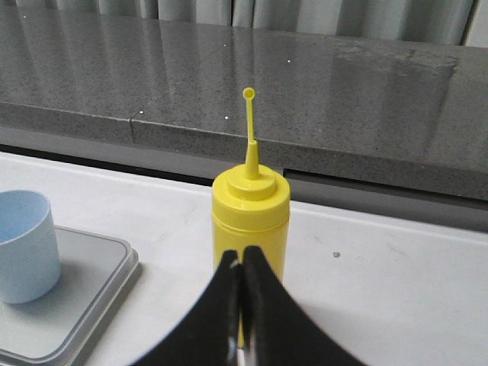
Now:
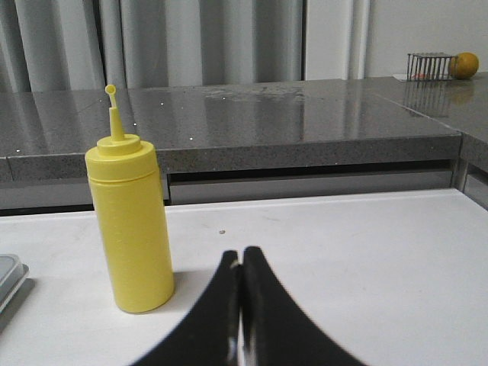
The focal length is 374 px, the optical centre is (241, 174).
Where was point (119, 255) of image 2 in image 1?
hidden
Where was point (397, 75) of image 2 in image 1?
out of view
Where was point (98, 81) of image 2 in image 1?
[224, 13]
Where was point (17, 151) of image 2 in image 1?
[141, 113]
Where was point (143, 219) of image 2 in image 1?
hidden
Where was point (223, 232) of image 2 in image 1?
[338, 255]
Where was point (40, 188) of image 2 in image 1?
[157, 154]
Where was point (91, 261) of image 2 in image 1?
[196, 255]
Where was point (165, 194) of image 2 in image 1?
hidden
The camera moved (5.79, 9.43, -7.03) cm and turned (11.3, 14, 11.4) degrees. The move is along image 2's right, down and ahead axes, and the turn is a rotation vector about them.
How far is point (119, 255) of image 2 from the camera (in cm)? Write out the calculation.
Match in image 1: hidden, so can't triangulate
Depth by eye ≈ 35.7 cm
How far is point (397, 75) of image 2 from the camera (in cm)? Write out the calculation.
Match in image 1: out of view, so can't triangulate
Depth by eye ≈ 115.5 cm
